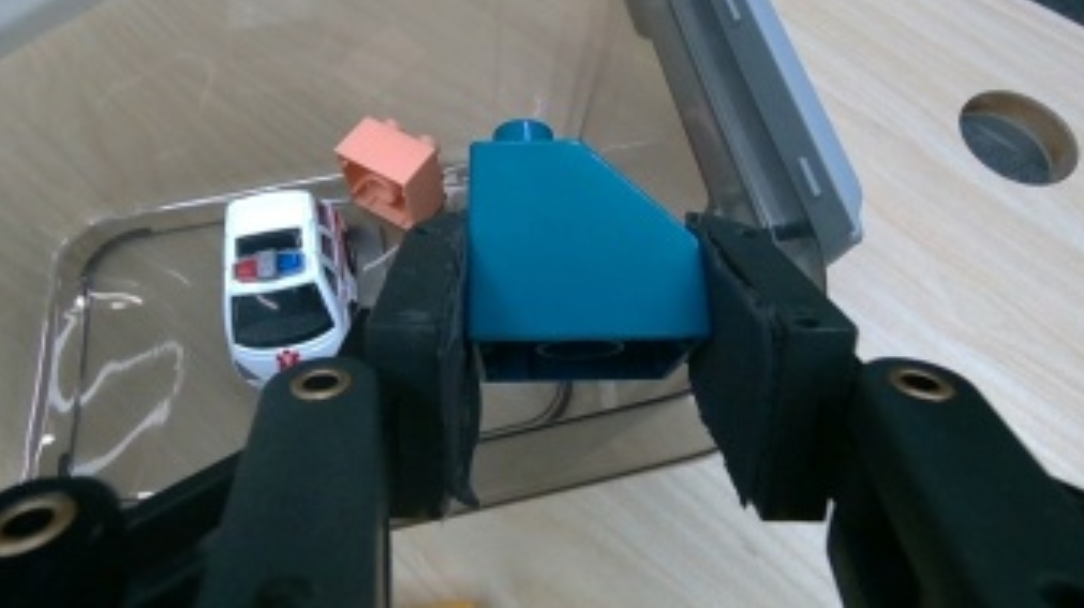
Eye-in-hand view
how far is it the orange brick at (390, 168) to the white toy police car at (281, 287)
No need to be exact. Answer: roughly 6 centimetres
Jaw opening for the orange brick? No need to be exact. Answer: roughly 4 centimetres
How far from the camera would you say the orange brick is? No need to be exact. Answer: roughly 25 centimetres
